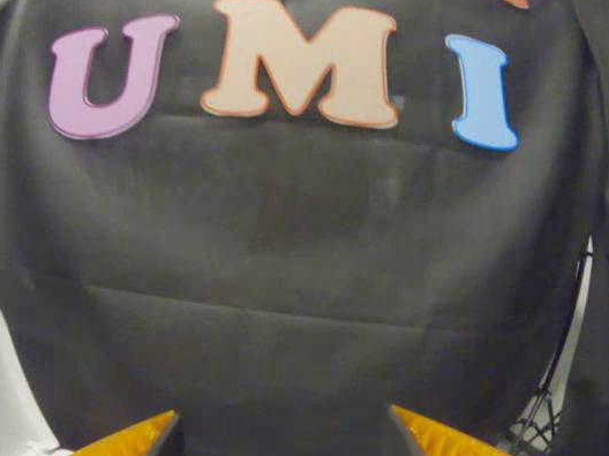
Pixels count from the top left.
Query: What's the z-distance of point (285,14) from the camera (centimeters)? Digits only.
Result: 63.9
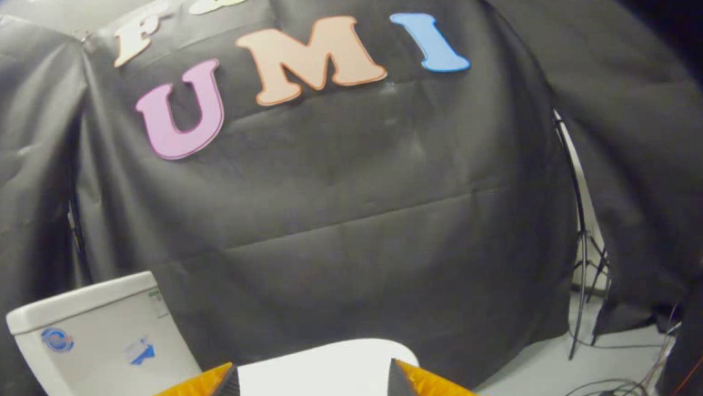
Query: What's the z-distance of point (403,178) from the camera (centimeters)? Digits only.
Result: 72.7
